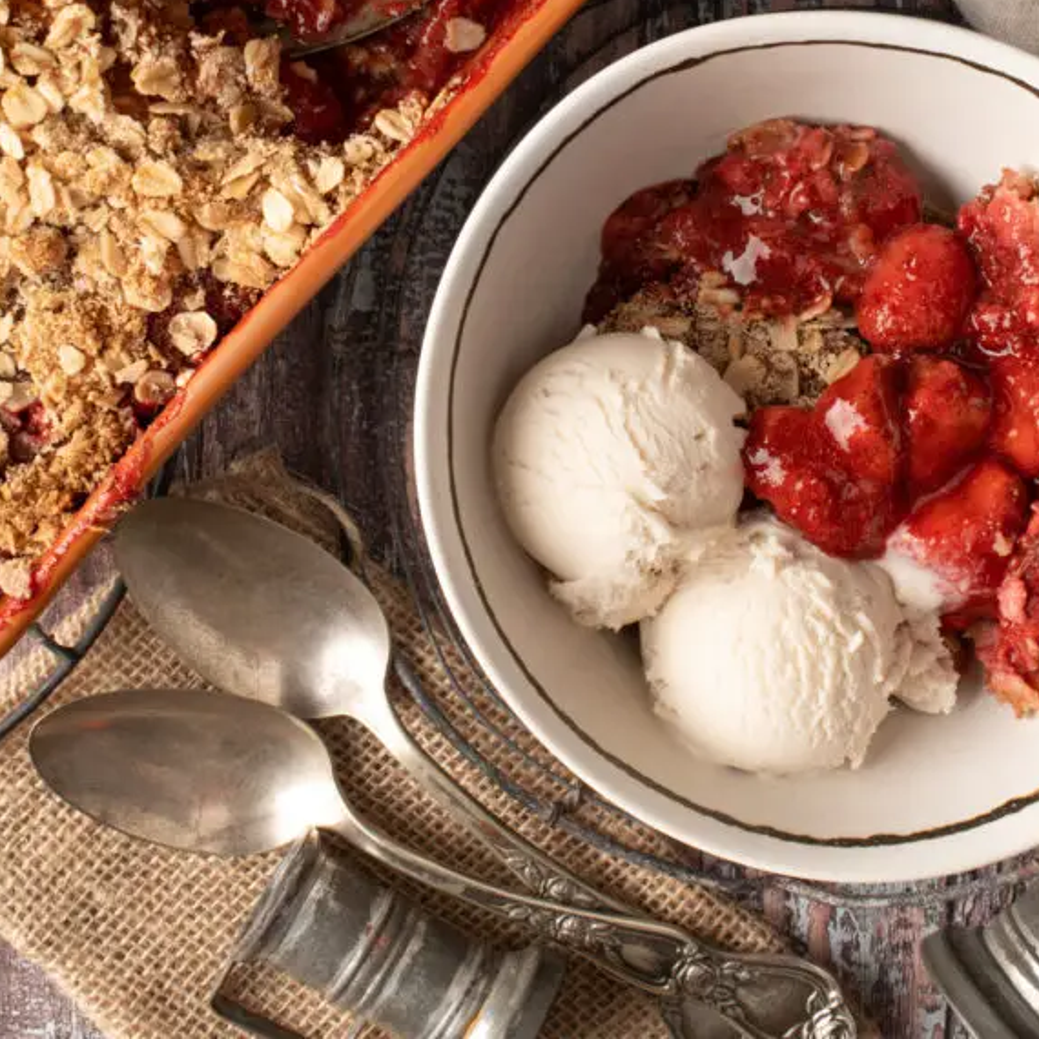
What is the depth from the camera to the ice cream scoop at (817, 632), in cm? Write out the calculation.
Edges: (641, 646), (948, 648)
Actual size parallel to the image plane ≈ 6.2 cm
Size in the image = √((948 - 641)² + (648 - 646)²) = 307 px
Focal length ≈ 3550 px
Depth = focal length × actual size / size in the image = 3550 × 6.2 / 307 = 71.7 cm
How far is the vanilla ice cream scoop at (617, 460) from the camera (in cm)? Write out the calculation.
Edges: (617, 333), (617, 630)
Actual size parallel to the image plane ≈ 6.0 cm
Size in the image = 630 - 333 = 297 px
Depth = focal length × actual size / size in the image = 3550 × 6.0 / 297 = 71.7 cm
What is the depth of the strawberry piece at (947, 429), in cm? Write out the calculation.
Edges: (920, 357), (925, 497)
Actual size parallel to the image plane ≈ 2.9 cm
Size in the image = √((925 - 920)² + (497 - 357)²) = 140 px
Depth = focal length × actual size / size in the image = 3550 × 2.9 / 140 = 73.5 cm
